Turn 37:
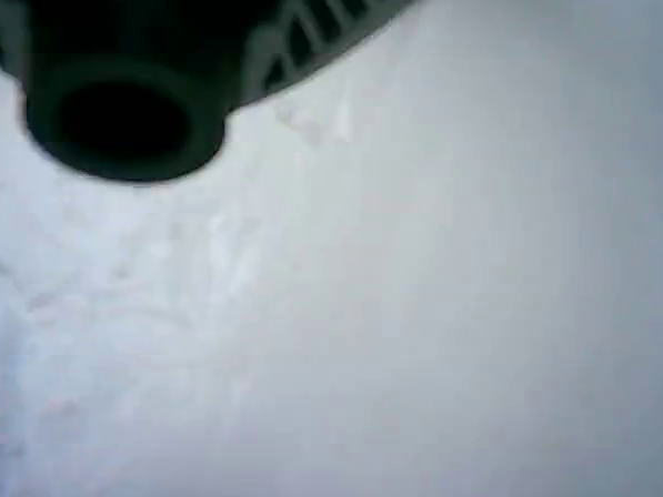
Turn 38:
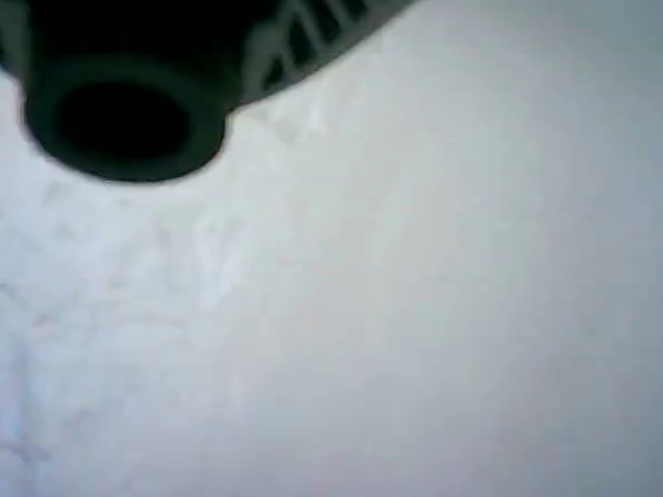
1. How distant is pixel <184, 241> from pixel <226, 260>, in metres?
That's roughly 0.020 metres.
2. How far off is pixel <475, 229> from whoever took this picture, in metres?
Roughly 0.222 metres from the viewpoint.
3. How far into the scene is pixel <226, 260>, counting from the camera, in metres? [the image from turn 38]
0.225 metres or so.
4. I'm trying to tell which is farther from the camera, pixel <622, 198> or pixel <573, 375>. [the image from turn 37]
That would be pixel <573, 375>.
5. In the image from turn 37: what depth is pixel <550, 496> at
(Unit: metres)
Pixel <550, 496> sits about 0.264 metres away.
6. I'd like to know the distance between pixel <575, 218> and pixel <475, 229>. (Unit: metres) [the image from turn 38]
That's roughly 0.044 metres.
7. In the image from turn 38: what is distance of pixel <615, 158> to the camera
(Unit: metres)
Looks like 0.213 metres.
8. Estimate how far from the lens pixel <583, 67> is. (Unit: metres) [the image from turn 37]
Somewhere near 0.184 metres.
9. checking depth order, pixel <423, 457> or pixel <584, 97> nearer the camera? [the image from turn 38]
Going with pixel <584, 97>.
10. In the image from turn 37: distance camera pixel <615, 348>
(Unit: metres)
0.229 metres.
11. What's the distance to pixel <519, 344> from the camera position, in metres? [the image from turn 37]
It's 0.230 metres away.
